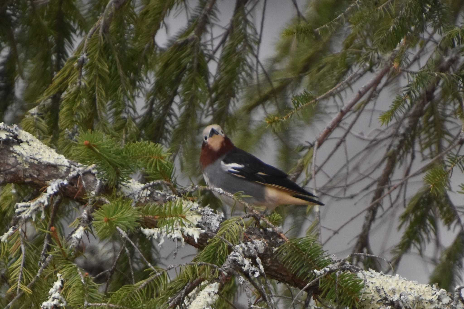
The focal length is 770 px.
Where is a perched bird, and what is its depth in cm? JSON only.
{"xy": [246, 174], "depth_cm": 84.7}
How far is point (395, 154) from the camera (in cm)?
84.6
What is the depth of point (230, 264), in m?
0.552
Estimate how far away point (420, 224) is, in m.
0.826
